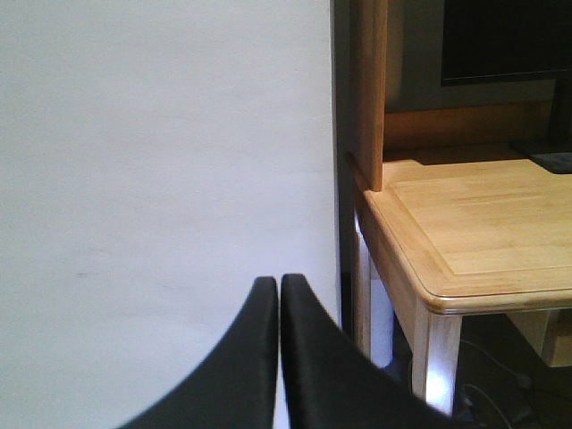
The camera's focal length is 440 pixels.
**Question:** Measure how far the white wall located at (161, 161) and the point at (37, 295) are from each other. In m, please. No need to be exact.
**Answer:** Approx. 0.37 m.

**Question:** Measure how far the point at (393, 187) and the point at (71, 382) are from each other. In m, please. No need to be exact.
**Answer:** Approx. 0.76 m.

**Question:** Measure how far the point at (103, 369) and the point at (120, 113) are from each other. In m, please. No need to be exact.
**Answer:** Approx. 0.54 m.

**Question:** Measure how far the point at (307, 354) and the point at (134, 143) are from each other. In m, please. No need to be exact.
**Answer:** Approx. 0.71 m.

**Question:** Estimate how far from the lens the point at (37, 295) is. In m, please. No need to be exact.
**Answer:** Approx. 0.84 m.

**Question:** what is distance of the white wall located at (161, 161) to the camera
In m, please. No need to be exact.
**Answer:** Approx. 0.75 m.

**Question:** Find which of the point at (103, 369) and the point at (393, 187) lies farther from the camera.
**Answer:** The point at (103, 369).

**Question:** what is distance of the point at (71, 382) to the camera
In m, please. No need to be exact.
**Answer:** Approx. 0.93 m.

